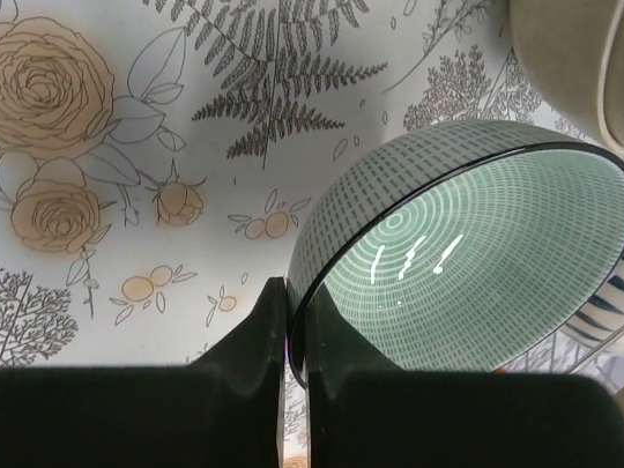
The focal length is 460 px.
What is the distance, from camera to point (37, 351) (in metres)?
0.168

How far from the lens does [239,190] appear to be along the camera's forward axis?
173 mm

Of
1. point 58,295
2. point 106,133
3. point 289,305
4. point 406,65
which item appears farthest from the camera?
point 406,65

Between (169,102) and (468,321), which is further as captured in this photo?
(468,321)

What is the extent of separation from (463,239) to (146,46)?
132mm

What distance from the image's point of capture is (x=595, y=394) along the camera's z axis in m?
0.034

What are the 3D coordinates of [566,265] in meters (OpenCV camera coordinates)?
(0.089, 0.011, 0.160)

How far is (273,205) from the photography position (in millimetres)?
185

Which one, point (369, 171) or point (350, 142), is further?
point (350, 142)

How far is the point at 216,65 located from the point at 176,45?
0.014 metres

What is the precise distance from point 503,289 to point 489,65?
0.100 meters

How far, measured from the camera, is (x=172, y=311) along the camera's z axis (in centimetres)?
19.0

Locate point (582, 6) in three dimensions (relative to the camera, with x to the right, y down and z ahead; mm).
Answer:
(82, -69, 137)

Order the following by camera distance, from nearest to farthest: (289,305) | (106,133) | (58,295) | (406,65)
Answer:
(289,305) < (106,133) < (58,295) < (406,65)

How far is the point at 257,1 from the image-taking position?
0.457 ft

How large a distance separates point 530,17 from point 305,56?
0.268ft

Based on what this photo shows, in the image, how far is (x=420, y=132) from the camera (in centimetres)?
12.1

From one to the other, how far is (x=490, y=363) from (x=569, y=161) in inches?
3.26

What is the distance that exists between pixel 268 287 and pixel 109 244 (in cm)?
6.7

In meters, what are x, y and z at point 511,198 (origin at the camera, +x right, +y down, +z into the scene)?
(0.071, -0.013, 0.163)

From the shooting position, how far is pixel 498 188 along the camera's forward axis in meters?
0.162

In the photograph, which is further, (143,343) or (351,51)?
(143,343)

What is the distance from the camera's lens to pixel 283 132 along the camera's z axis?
169 mm
